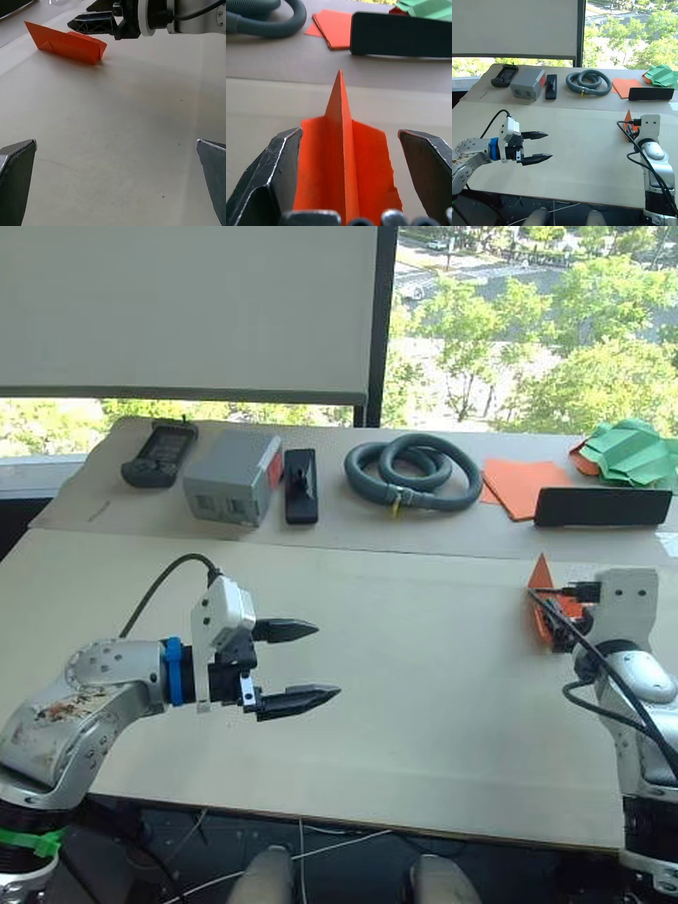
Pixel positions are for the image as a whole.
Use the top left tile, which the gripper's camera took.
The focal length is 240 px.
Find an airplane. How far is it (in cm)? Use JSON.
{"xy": [68, 42], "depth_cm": 38.6}
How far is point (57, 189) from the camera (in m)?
0.231
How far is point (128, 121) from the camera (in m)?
0.305
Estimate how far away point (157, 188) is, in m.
0.236
